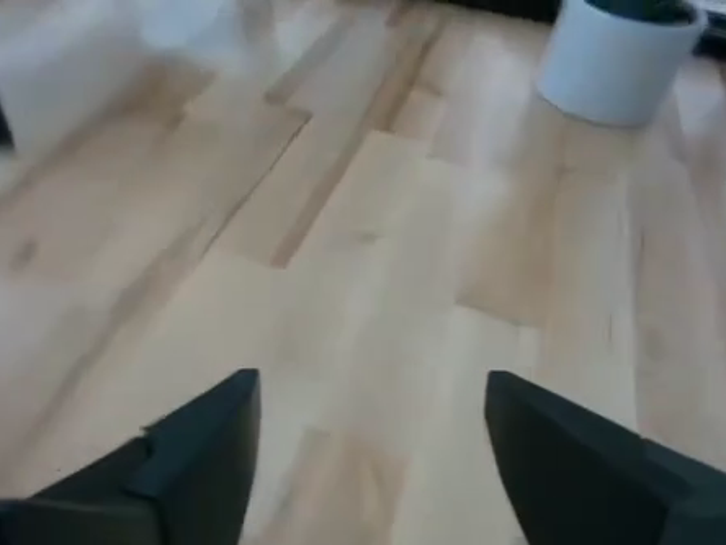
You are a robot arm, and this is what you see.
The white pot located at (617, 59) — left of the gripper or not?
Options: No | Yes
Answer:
No
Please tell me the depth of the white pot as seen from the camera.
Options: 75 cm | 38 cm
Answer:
38 cm
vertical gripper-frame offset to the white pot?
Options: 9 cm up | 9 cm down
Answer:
9 cm up
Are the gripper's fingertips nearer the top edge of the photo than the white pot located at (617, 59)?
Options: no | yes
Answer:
no
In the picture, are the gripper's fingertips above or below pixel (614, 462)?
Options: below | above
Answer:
above
